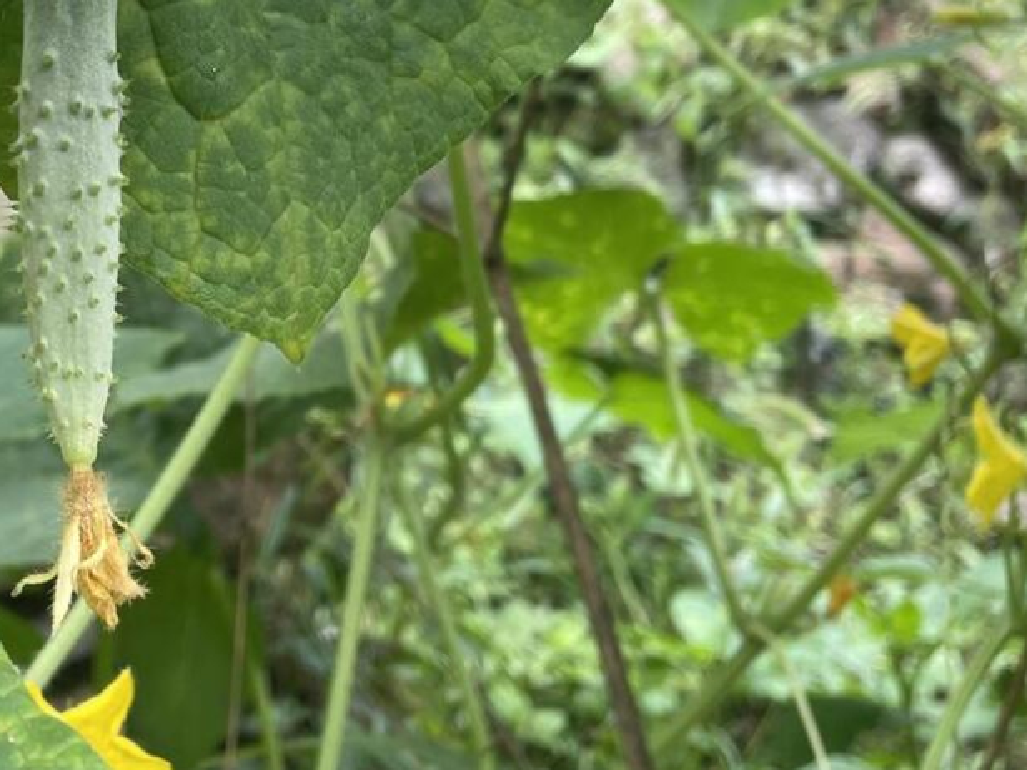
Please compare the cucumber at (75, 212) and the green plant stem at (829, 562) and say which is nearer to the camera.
the cucumber

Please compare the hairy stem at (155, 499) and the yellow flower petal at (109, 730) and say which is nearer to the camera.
the yellow flower petal

